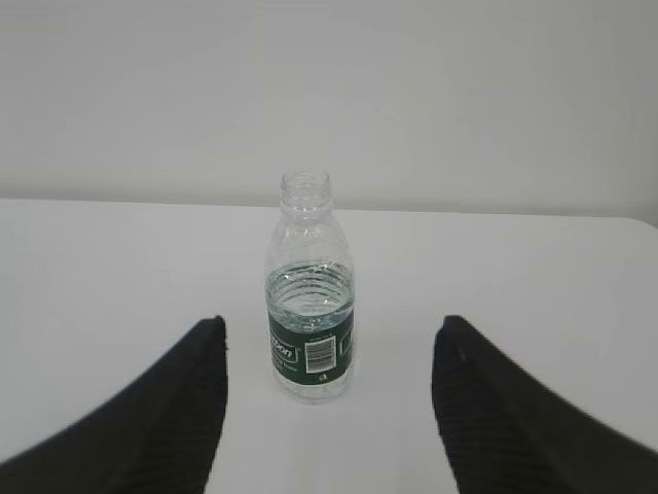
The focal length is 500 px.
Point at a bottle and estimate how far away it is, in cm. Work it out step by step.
Location: (312, 310)
Opposite edges: (265, 289), (354, 283)
Apparent size = sqrt((354 - 265)^2 + (289 - 283)^2) = 89 px
Physical size ≈ 5.9 cm
Depth = focal length * physical size / apparent size = 500 * 5.9 / 89 = 33.1 cm
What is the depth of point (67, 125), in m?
0.579
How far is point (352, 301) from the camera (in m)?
0.337
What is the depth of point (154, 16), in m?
0.497
